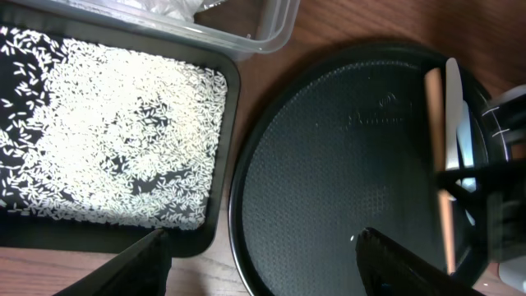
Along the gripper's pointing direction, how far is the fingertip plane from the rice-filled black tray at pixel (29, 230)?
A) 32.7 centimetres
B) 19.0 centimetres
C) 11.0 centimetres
C
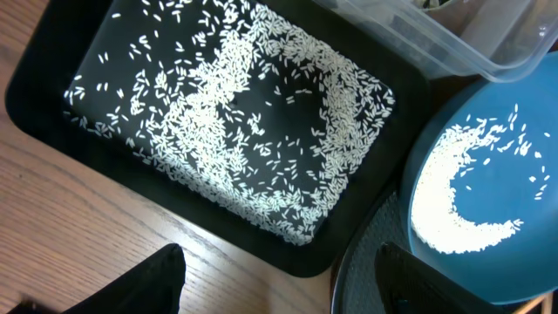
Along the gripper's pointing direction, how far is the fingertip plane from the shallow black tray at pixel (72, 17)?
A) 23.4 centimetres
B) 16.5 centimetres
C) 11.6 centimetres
B
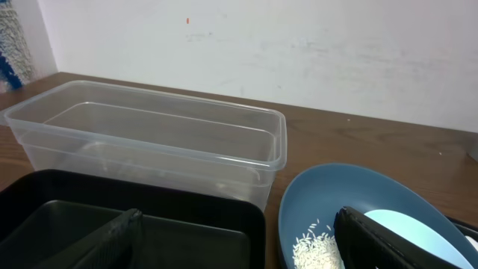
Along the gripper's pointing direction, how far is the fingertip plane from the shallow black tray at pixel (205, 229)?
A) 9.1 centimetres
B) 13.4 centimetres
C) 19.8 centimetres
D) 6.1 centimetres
B
